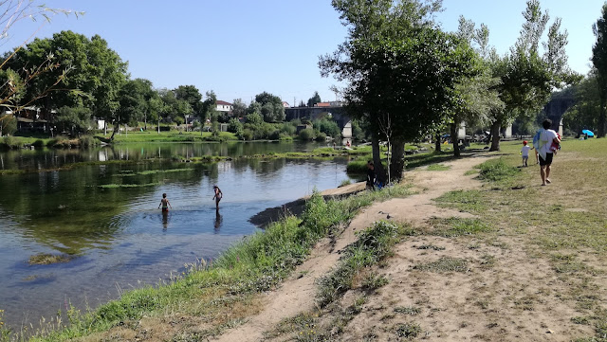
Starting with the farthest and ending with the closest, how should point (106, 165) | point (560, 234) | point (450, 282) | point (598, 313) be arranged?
point (106, 165), point (560, 234), point (450, 282), point (598, 313)

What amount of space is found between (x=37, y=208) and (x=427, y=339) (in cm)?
2835

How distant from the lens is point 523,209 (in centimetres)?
1256

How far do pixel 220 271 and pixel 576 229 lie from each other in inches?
350

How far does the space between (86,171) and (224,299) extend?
43.2 m

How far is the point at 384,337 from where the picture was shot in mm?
6801

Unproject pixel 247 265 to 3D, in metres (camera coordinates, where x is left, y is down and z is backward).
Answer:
(1.60, 2.69, -12.40)

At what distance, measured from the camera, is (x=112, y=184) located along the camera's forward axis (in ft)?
125

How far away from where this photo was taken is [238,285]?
1066 cm

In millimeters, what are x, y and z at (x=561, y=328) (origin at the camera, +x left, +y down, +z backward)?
(-3580, 2181, -6047)

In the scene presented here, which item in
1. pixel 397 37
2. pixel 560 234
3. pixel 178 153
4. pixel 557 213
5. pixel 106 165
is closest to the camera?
pixel 560 234

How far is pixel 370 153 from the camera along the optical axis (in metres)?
70.4

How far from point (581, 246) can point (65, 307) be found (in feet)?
43.4

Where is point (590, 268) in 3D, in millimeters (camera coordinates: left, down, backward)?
(-5044, 1718, -7676)

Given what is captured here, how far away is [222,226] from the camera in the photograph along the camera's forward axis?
2280cm

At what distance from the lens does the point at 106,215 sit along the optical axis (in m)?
25.7

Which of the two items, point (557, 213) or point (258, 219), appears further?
point (258, 219)

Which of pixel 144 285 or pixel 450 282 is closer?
pixel 450 282

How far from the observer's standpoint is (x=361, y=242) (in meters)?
11.2

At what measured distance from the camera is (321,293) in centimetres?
909

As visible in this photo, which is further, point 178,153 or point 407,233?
point 178,153

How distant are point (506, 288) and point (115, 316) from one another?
8.21 m

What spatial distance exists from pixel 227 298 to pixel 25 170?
46.6 meters
